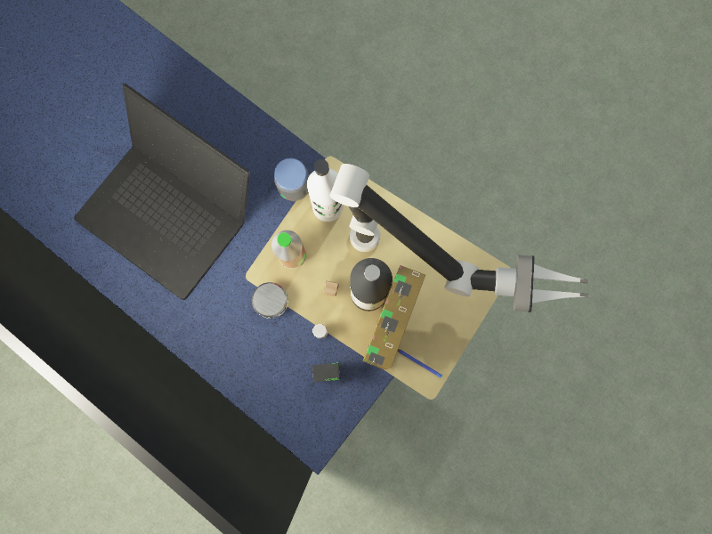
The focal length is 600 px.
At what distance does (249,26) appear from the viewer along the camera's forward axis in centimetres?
246.3

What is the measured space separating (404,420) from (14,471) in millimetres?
1415

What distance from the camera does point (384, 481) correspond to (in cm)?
215.3

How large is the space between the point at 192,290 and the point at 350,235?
40.8cm

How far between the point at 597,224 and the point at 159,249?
1.65 meters

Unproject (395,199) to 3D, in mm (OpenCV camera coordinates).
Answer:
(100, -169, 1511)

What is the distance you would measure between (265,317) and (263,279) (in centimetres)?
9.9

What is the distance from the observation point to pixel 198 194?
4.926 ft

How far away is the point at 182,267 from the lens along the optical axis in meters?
1.47

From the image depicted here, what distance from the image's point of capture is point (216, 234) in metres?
1.48

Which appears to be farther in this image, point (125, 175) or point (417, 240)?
point (125, 175)

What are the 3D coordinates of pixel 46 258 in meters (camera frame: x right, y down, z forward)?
(-0.983, -0.027, 1.908)

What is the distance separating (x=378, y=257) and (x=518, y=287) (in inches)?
15.16

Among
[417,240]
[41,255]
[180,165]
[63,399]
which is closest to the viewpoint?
[417,240]

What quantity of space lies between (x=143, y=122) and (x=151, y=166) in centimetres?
14.2

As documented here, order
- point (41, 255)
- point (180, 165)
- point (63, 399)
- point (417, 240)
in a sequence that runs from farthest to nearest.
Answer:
point (63, 399) > point (41, 255) > point (180, 165) > point (417, 240)

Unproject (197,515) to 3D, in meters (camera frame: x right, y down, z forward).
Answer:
(-0.564, 0.884, 2.131)

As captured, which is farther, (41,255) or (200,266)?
(41,255)

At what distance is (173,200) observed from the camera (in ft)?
4.92

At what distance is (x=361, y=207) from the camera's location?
44.50 inches

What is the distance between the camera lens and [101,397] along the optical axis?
3.676 feet

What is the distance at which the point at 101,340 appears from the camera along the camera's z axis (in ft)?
4.91
